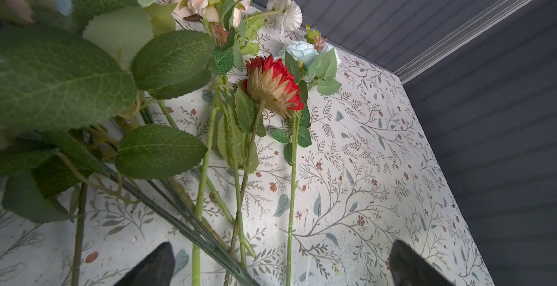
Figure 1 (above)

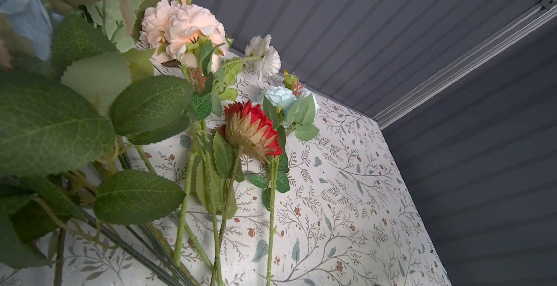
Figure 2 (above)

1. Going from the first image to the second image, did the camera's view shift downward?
No.
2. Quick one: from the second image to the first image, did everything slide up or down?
Up.
